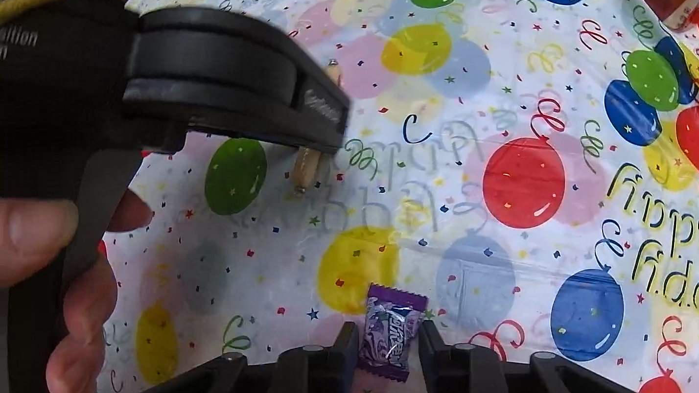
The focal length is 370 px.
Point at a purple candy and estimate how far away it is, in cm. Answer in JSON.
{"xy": [392, 318], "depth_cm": 15.3}
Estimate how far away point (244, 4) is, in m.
0.249
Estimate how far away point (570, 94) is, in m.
0.184
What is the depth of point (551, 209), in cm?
17.2
